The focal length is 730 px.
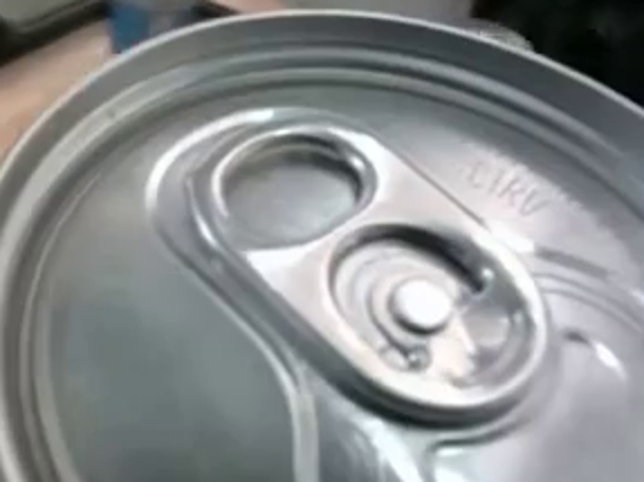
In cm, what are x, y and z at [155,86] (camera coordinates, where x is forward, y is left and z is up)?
(7.9, 1.8, 1.7)

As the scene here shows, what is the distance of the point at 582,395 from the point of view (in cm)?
6.9

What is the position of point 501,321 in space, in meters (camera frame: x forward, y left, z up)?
(0.070, -0.016, -0.007)

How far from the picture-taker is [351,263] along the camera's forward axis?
2.76 inches

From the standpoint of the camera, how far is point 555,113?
0.303ft

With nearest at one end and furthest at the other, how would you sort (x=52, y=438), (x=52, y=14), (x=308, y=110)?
(x=52, y=438)
(x=308, y=110)
(x=52, y=14)

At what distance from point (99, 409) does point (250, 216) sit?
2.4 cm

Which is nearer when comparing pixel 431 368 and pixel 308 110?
pixel 431 368

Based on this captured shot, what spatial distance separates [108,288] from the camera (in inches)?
2.53

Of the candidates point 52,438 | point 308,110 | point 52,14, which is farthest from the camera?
point 52,14

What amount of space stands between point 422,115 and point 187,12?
521mm

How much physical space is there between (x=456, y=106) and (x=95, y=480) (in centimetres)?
6.1

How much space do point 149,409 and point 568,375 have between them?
0.04 metres

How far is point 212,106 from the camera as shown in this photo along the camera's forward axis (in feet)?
0.27

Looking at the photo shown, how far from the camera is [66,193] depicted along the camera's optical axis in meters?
0.07

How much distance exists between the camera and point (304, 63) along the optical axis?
89 mm

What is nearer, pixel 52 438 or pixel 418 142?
pixel 52 438

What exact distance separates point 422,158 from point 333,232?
2.0cm

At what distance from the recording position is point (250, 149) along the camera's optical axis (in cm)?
7.7

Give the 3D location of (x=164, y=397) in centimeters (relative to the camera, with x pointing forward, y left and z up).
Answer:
(5.9, 1.3, -1.3)

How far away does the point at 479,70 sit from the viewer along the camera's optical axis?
9.3 cm

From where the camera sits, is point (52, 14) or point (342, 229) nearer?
point (342, 229)

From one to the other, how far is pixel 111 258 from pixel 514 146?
0.05 metres
